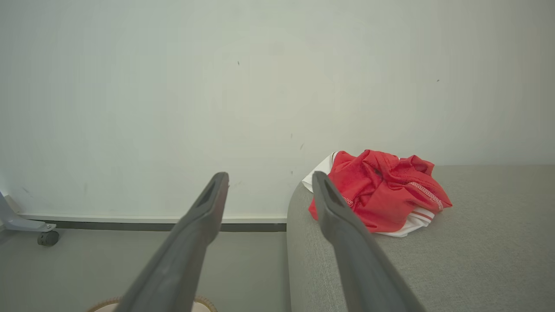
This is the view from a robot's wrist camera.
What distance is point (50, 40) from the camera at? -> Along the camera's viewing axis, point (50, 40) is 53.8 centimeters out.
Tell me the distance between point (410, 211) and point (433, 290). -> Between point (410, 211) and point (433, 290), the distance is 10.0 centimeters.
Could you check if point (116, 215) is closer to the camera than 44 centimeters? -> no
